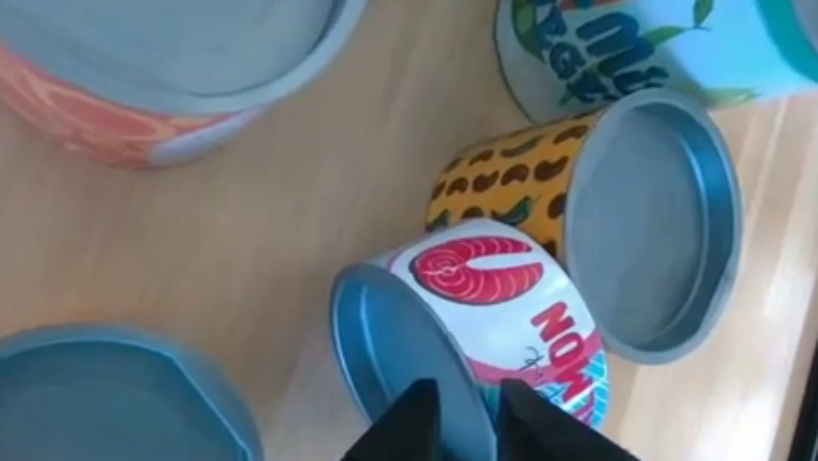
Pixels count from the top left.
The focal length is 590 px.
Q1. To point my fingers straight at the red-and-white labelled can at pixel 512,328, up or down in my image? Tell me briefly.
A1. In the picture, up.

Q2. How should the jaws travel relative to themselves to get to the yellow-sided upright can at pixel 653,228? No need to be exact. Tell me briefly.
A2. The fingertips need to go 5 cm right, 2 cm up and 6 cm forward.

